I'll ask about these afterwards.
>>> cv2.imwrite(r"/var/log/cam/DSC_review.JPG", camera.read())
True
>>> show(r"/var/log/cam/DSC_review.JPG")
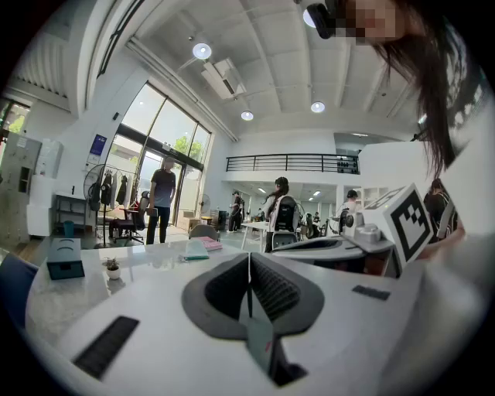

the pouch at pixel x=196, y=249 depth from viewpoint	68 centimeters
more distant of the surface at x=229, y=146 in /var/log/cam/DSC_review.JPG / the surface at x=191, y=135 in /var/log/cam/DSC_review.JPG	the surface at x=229, y=146 in /var/log/cam/DSC_review.JPG
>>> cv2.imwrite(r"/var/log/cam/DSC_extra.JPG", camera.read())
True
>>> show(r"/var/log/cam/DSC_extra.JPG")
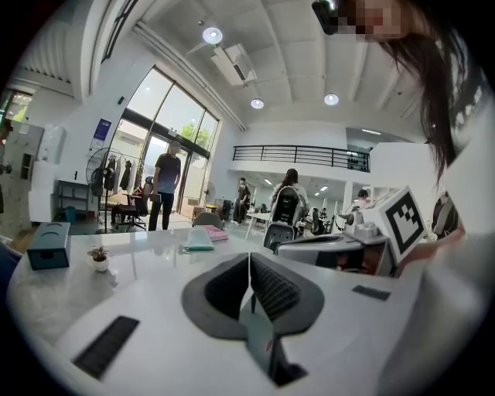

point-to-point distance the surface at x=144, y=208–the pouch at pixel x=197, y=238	211 centimeters
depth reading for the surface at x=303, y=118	432 centimeters
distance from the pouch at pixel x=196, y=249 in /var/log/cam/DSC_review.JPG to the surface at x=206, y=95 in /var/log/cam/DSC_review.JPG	547 centimeters
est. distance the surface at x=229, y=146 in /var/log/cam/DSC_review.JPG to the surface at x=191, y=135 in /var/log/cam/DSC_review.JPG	227 centimeters
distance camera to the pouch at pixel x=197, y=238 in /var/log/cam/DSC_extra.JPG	61 centimeters
